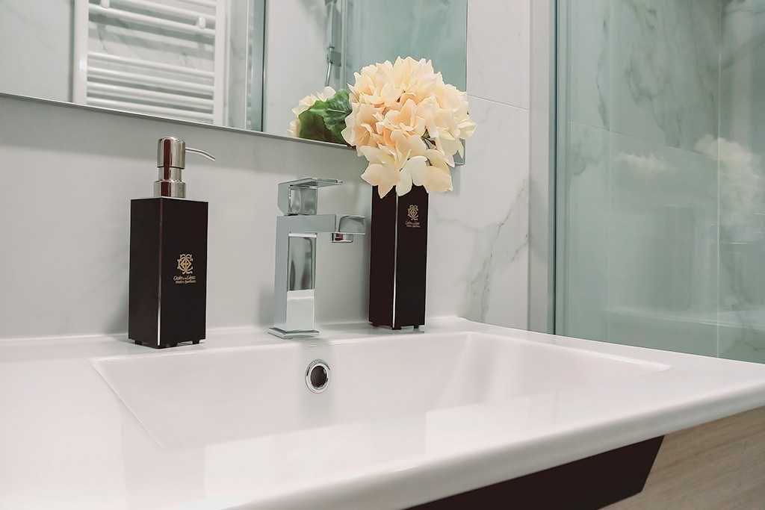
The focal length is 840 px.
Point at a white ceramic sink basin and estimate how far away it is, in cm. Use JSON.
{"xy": [351, 387], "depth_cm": 79.7}
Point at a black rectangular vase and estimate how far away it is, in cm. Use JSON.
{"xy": [399, 259], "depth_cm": 88.4}
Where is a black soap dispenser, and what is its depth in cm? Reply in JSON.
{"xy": [167, 257], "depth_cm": 72.4}
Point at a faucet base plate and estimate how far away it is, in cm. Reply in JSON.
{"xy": [292, 332], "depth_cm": 80.3}
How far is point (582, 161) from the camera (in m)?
1.105
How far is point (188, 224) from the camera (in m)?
0.740
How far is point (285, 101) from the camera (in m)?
0.883
